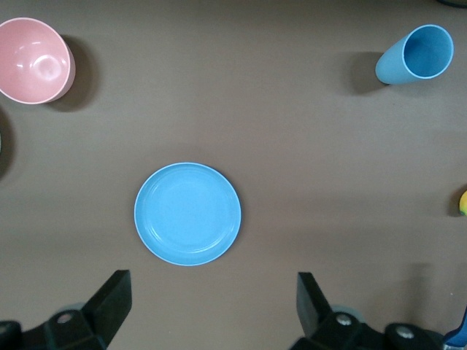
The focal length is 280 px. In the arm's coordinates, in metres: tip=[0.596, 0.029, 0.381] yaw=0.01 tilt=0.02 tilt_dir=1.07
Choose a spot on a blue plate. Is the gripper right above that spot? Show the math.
Blue plate: pixel (187, 205)
Where the gripper would land: (225, 189)
Offset right in the image ≈ -0.074 m
Offset up in the image ≈ -0.032 m
Image right, in the arm's axes = (cos(yaw), sin(yaw)) = (cos(0.01), sin(0.01)) = (1.000, 0.010)
Image up, in the arm's axes = (-sin(yaw), cos(yaw)) = (-0.010, 1.000)
Move = offset right × image right + offset up × image up = -0.074 × (1.000, 0.010) + (-0.032) × (-0.010, 1.000) = (-0.074, -0.033) m
Target = tip + move = (0.596, 0.029) + (-0.074, -0.033) = (0.522, -0.004) m
Length of the move = √((-0.074)² + (-0.033)²) = 0.081 m
Lined up (within 0.02 m)? 0.081 ≥ 0.02, so no
